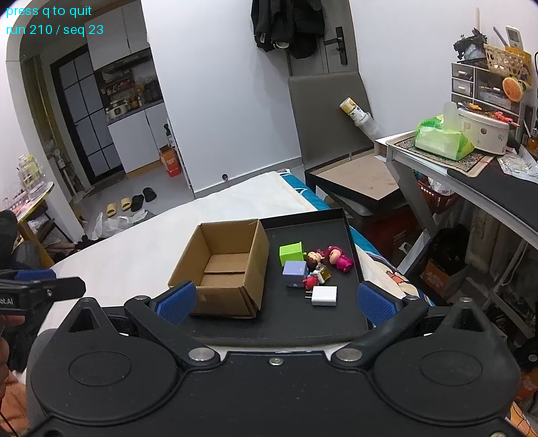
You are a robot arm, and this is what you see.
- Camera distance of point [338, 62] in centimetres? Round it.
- 112 centimetres.
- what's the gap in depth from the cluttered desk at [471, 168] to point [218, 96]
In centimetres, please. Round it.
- 125 centimetres.
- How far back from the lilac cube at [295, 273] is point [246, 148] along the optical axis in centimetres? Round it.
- 139 centimetres.
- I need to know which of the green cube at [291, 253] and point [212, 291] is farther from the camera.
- The green cube at [291, 253].
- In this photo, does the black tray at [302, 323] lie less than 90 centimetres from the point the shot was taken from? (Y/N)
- Y.
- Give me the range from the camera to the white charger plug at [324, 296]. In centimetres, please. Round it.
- 46 centimetres.
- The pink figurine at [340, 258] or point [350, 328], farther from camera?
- The pink figurine at [340, 258].
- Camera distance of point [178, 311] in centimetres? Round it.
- 11 centimetres.
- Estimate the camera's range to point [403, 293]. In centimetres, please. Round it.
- 44 centimetres.
